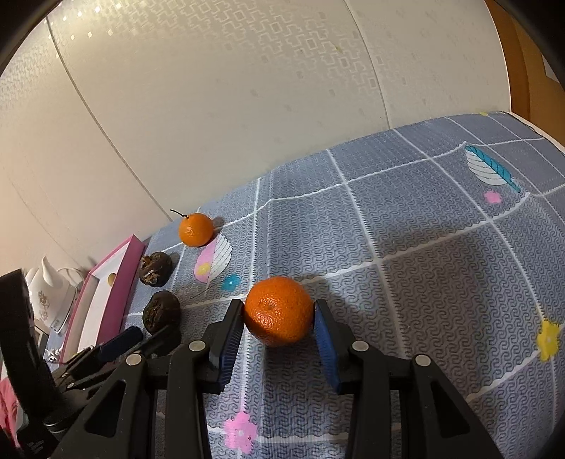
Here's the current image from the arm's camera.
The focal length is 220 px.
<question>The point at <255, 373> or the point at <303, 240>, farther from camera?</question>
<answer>the point at <303, 240></answer>
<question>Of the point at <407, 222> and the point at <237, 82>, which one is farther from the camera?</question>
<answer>the point at <237, 82></answer>
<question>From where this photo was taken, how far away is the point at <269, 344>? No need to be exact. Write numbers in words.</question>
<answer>eleven centimetres</answer>
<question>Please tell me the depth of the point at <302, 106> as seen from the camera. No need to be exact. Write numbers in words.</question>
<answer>twenty-four centimetres</answer>
